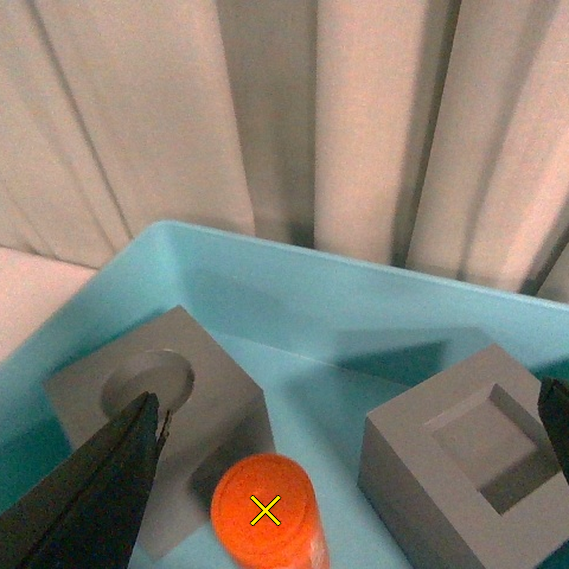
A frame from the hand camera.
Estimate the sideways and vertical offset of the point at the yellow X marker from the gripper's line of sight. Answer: You'd go 2.0 centimeters left and 11.7 centimeters down.
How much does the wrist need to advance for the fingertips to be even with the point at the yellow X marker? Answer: About 5.4 centimeters, forward only.
